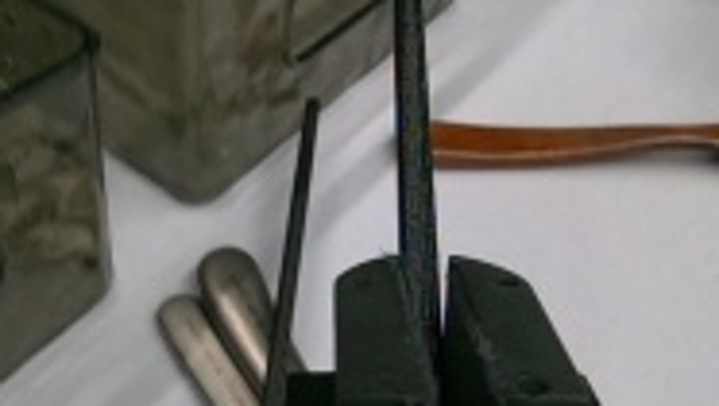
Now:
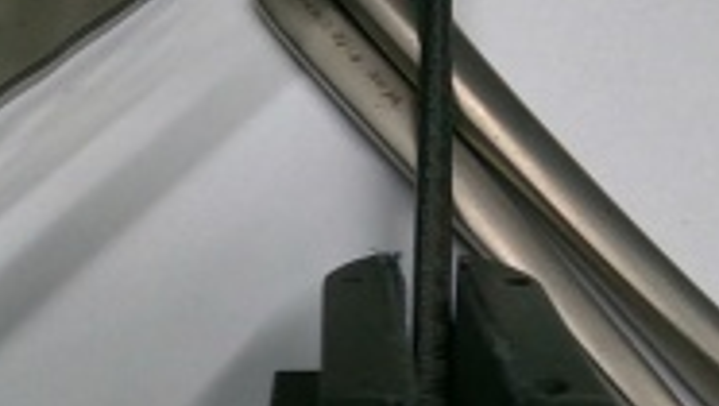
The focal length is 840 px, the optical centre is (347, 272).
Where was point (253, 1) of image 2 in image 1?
[155, 319]
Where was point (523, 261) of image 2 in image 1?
out of view
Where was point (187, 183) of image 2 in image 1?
out of view
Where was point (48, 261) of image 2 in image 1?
out of view
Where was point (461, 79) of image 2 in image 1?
hidden
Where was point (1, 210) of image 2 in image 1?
out of view
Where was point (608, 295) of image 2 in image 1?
out of view
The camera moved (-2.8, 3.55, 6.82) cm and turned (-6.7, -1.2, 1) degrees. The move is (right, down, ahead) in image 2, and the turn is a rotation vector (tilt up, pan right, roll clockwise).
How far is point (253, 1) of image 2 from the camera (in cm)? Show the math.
Same point in image 1: (155, 319)
Lens distortion: small
Without the rotation = (155, 319) rotated by (6.7, 1.2, -1) degrees = (173, 224)
Parallax in y = 224 - 1 = 223 px
Pixels from centre = 224 - 272 = -48 px
Depth = (focal length · move down - pixels from centre · move ahead) / parallax = (840 · 3.55 - (-48) · 6.82) / 223 = (2982 - (-327.36)) / 223 = 3309.36 / 223 = 14.8 cm
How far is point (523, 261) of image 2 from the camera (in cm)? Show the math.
Same point in image 1: out of view, so can't triangulate
Depth ≈ 12.2 cm
